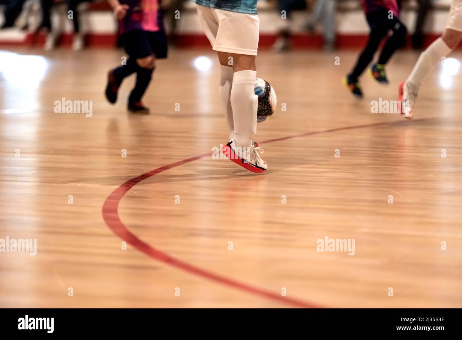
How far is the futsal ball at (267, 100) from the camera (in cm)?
374.6
